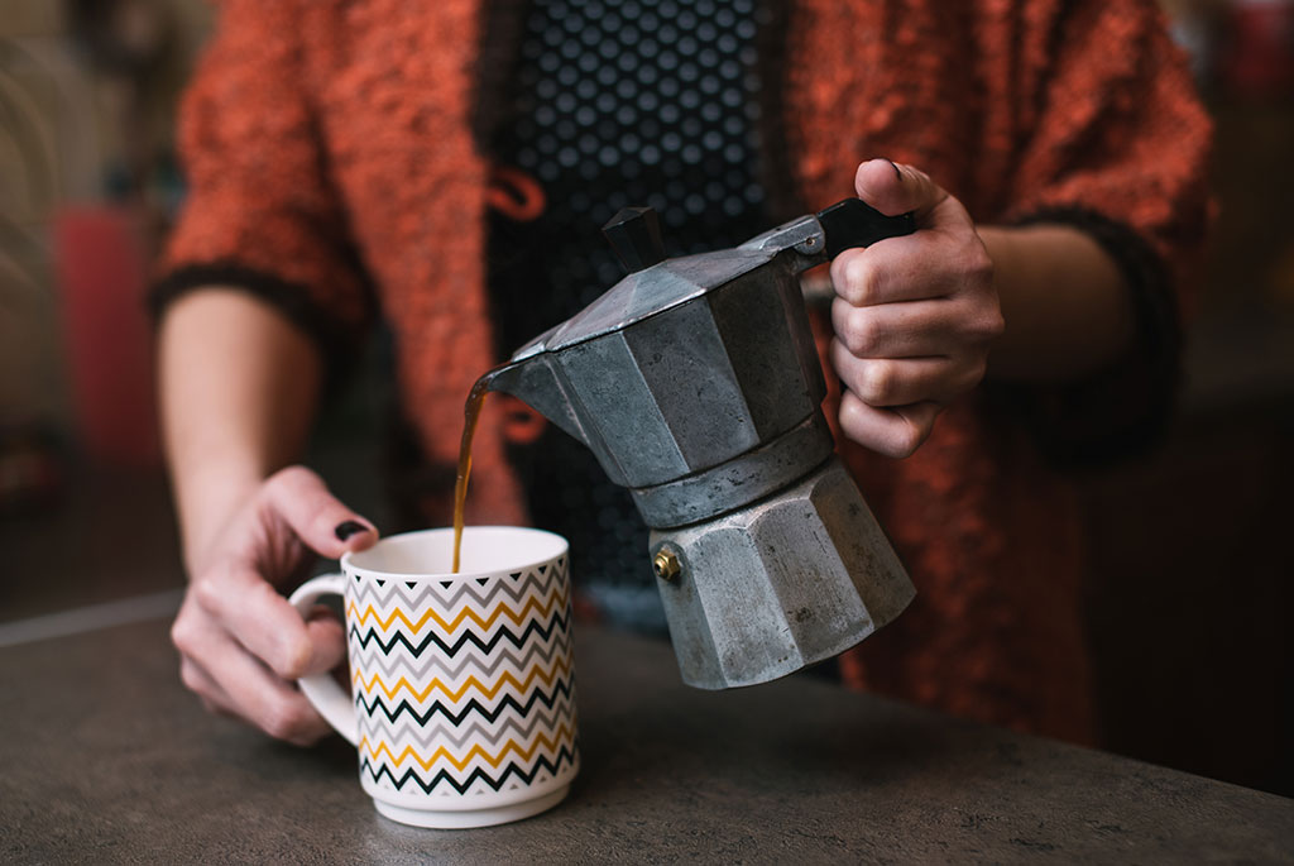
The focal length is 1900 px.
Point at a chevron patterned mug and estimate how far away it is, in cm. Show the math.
Pixel: (454, 674)
Opposite edges: (436, 530), (475, 824)
Span in the image = √((475 − 436)² + (824 − 530)²) = 297 px
Real span ≈ 10.3 cm
Depth = focal length × real span ÷ span in the image = 1900 × 10.3 ÷ 297 = 65.9 cm
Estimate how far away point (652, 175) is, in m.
0.91
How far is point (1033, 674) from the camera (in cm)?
94.7
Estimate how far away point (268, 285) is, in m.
0.95
